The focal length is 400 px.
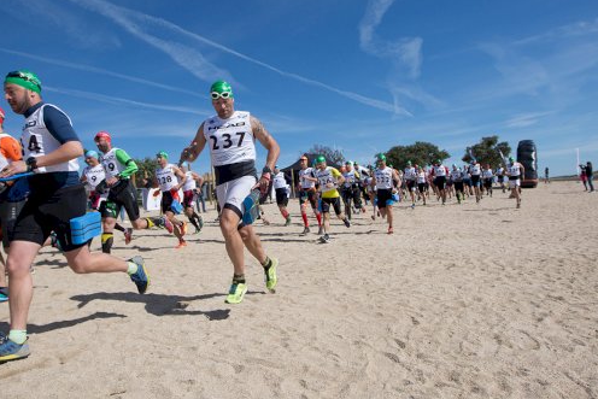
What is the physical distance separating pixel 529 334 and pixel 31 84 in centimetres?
505

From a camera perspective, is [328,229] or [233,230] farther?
[328,229]

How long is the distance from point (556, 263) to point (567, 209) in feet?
37.9

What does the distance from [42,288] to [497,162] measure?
79137mm

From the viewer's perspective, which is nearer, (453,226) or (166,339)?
(166,339)

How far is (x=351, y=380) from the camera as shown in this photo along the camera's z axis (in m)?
2.95

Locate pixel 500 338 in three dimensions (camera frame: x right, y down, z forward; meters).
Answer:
(1.78, 1.22, 3.65)

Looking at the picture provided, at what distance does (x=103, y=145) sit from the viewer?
316 inches

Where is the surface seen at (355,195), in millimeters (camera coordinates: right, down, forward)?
(2521, -183, 18265)

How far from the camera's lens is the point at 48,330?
13.3 feet

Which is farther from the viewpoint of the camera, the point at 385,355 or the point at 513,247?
the point at 513,247

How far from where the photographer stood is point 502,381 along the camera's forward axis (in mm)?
2893

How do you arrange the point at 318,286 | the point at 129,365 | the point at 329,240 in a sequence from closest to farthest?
the point at 129,365, the point at 318,286, the point at 329,240

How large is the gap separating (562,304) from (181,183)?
8268 millimetres

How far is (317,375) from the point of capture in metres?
3.02

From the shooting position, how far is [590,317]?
13.5 ft

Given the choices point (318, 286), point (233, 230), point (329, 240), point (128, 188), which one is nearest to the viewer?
point (233, 230)

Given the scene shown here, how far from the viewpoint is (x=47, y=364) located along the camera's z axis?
10.6 feet

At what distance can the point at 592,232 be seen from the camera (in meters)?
9.72

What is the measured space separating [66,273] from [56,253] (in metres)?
2.94

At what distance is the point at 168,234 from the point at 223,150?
10066 millimetres

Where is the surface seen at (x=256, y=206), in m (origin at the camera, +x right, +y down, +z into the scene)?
(-0.52, 0.08, 4.77)

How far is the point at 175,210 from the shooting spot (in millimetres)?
10031
